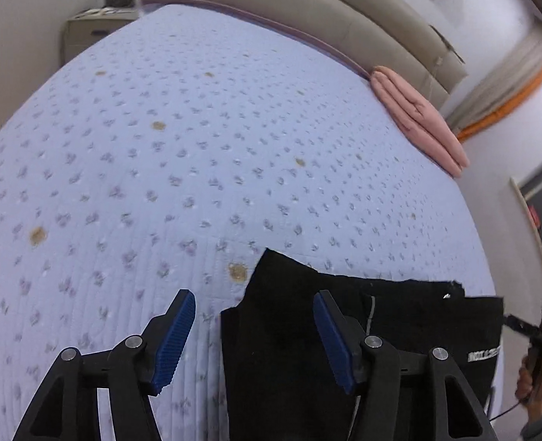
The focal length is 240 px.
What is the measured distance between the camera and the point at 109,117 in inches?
10.30

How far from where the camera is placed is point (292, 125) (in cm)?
45.5

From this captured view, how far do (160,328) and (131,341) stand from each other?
1.4cm

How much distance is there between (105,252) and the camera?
18.7cm

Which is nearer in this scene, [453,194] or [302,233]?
[302,233]

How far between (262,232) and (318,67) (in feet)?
2.715

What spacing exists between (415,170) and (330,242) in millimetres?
617

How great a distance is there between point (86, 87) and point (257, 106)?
329 mm

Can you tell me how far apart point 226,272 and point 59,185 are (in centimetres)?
21.8

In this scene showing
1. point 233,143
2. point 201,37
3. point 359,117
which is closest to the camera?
point 233,143

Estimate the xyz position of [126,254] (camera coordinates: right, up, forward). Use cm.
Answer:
(-13.7, -3.1, 19.8)

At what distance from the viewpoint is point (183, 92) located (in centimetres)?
35.8

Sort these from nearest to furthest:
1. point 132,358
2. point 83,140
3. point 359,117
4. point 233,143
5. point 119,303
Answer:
1. point 132,358
2. point 119,303
3. point 83,140
4. point 233,143
5. point 359,117

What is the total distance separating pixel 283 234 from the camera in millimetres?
300

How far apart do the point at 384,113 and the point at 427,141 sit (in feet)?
0.766

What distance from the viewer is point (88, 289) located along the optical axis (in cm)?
16.2

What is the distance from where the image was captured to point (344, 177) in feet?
1.464

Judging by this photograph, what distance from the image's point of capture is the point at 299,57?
0.768 meters

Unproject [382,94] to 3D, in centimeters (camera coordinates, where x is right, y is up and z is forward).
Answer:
(56.0, 62.6, 97.7)

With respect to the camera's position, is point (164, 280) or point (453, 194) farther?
point (453, 194)

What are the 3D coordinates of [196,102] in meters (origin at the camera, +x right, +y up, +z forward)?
(-0.123, 0.203, 0.359)

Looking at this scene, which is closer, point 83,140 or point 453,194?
point 83,140

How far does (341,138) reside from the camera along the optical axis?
0.538m
